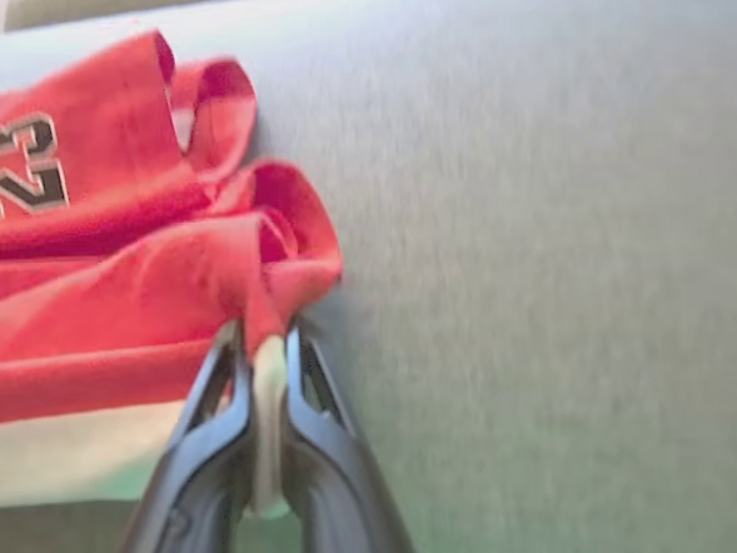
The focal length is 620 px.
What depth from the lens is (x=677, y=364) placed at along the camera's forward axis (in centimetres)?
16.6

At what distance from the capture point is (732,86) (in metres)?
0.249

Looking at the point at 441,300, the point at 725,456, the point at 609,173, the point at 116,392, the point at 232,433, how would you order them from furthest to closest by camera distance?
the point at 609,173
the point at 441,300
the point at 725,456
the point at 116,392
the point at 232,433

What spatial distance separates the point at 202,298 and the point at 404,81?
16.9 cm

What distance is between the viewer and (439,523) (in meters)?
0.142

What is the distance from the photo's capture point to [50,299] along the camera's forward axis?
0.450 ft

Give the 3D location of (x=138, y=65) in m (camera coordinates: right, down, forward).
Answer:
(-0.077, -0.072, 0.200)

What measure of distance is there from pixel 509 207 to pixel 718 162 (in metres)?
0.069

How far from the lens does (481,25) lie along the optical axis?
301 mm

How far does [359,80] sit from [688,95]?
0.123 metres

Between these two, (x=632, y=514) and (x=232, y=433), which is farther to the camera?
(x=632, y=514)

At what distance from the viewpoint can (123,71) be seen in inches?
7.82

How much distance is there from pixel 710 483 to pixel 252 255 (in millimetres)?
111

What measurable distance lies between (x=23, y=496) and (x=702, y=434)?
0.152 meters

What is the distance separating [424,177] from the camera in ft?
0.722

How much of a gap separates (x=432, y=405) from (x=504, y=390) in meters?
0.018

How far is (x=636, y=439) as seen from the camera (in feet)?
0.502

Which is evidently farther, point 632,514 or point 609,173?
point 609,173

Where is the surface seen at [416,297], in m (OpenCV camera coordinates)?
(0.013, 0.006, 0.183)

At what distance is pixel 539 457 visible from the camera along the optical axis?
15.1cm

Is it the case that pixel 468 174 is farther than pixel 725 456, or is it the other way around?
pixel 468 174

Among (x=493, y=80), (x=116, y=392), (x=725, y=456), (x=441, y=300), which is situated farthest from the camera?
(x=493, y=80)

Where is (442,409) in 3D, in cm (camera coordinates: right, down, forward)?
(1.8, 3.3, 15.9)
